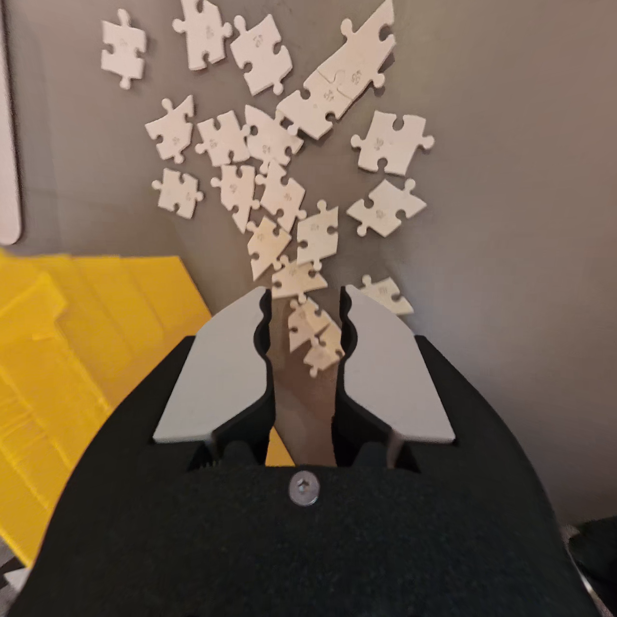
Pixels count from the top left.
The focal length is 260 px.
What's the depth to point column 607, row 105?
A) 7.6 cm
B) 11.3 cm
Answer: B) 11.3 cm
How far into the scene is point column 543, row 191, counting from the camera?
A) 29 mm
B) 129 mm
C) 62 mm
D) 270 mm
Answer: B) 129 mm
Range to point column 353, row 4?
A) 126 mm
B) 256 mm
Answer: A) 126 mm
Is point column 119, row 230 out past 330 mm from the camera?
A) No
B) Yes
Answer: A) No
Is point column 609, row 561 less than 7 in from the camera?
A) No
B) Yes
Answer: A) No
